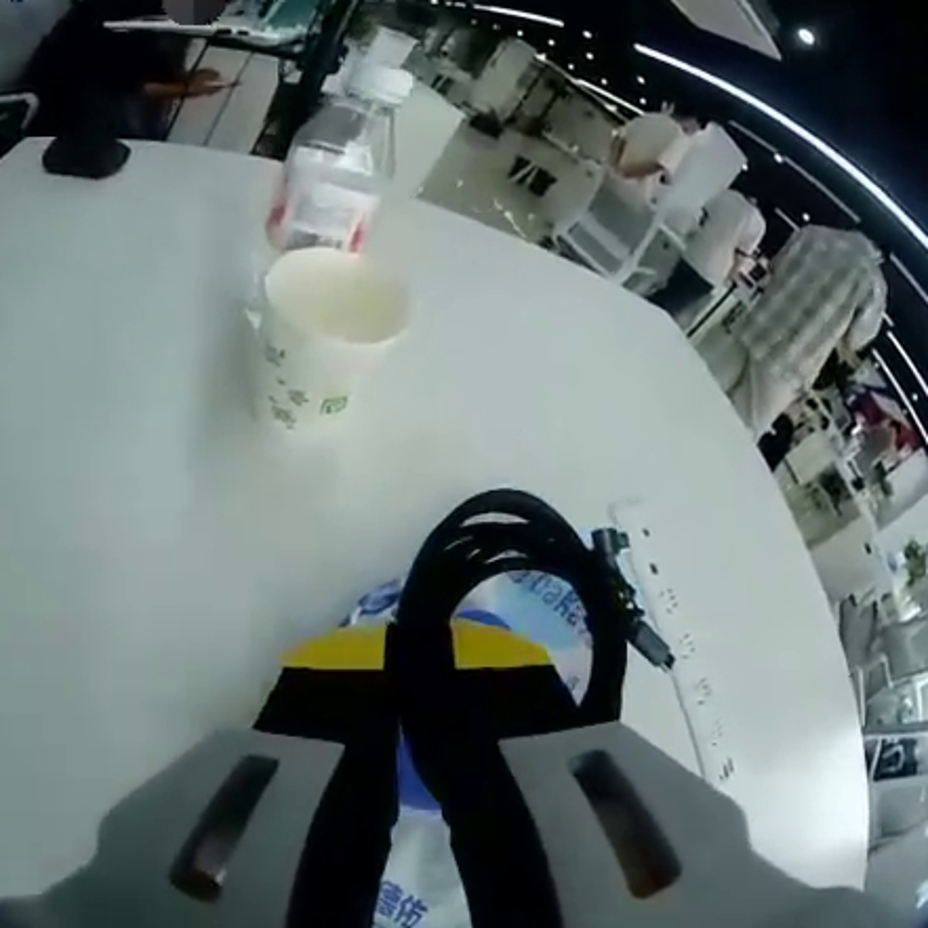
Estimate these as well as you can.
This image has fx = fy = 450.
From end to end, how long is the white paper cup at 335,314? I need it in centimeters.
Around 8.4 centimeters long.

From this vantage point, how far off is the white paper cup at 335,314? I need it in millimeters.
The white paper cup at 335,314 sits about 184 millimeters away.

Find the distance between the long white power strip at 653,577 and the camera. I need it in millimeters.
Approximately 301 millimeters.

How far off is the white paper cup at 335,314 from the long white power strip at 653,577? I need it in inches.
That's roughly 11.7 inches.

